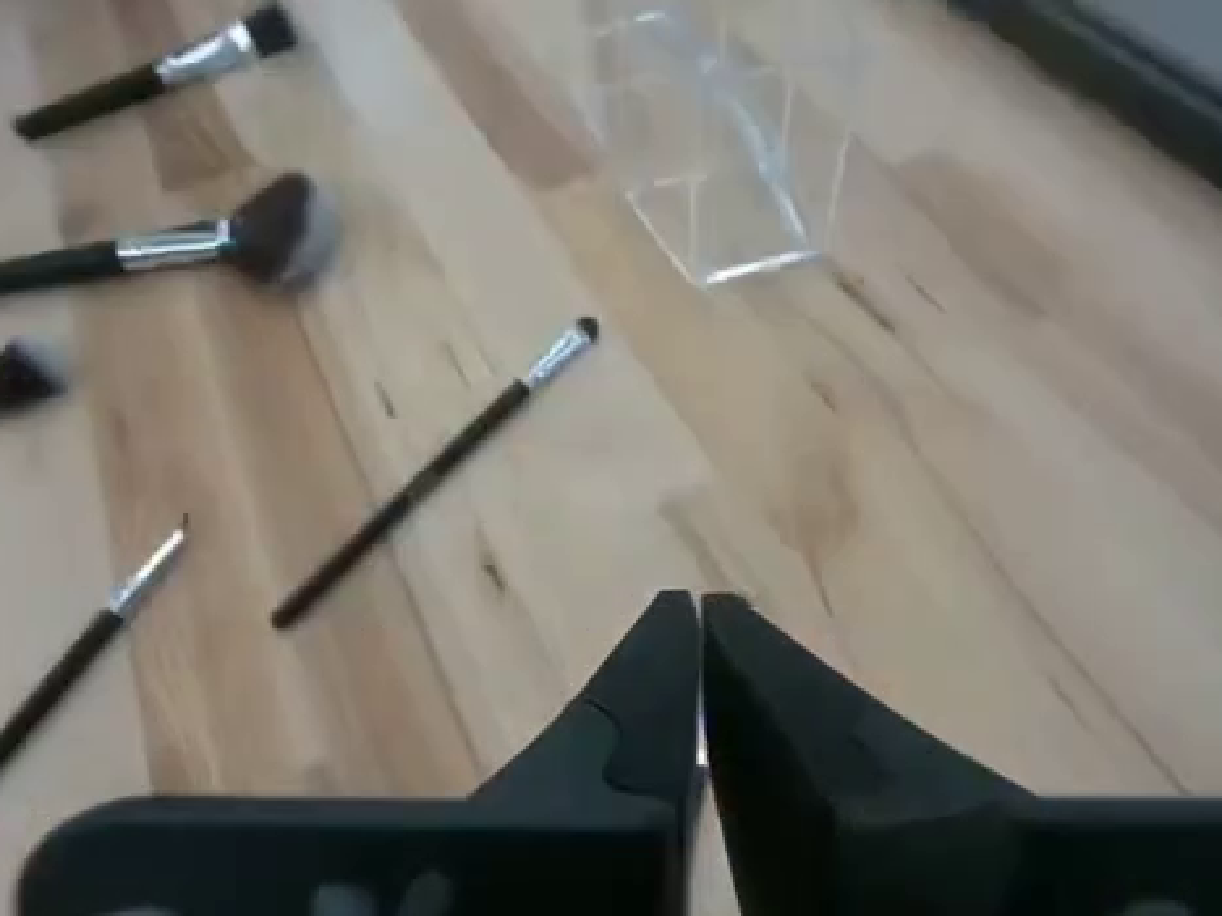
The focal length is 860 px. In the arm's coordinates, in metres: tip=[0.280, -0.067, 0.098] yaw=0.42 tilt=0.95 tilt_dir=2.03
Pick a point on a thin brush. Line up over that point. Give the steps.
Thin brush: at (108, 624)
Spot straight below the gripper: (682, 819)
Offset right in the picture ≈ -0.161 m
Offset up in the picture ≈ 0.054 m
Picture right, in the arm's axes = (cos(yaw), sin(yaw)) = (cos(0.42), sin(0.42)) = (0.913, 0.408)
Picture up, in the arm's axes = (-sin(yaw), cos(yaw)) = (-0.408, 0.913)
Move = offset right * picture right + offset up * picture up = -0.161 * (0.913, 0.408) + 0.054 * (-0.408, 0.913) = (-0.169, -0.016) m
New position = tip + move = (0.280, -0.067) + (-0.169, -0.016) = (0.111, -0.083) m
Distance to move = sqrt((-0.169)^2 + (-0.016)^2) = 0.170 m
Lined up before the move (within 0.02 m)? 0.170 >= 0.02, so no
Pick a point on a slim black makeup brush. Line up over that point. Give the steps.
Slim black makeup brush: at (22, 378)
Spot straight below the gripper: (682, 819)
Offset right in the picture ≈ -0.217 m
Offset up in the picture ≈ 0.142 m
Picture right, in the arm's axes = (cos(yaw), sin(yaw)) = (cos(0.42), sin(0.42)) = (0.913, 0.408)
Picture up, in the arm's axes = (-sin(yaw), cos(yaw)) = (-0.408, 0.913)
Move = offset right * picture right + offset up * picture up = -0.217 * (0.913, 0.408) + 0.142 * (-0.408, 0.913) = (-0.256, 0.041) m
New position = tip + move = (0.280, -0.067) + (-0.256, 0.041) = (0.024, -0.026) m
Distance to move = sqrt((-0.256)^2 + 0.041^2) = 0.259 m
Lined up before the move (within 0.02 m)? 0.259 >= 0.02, so no
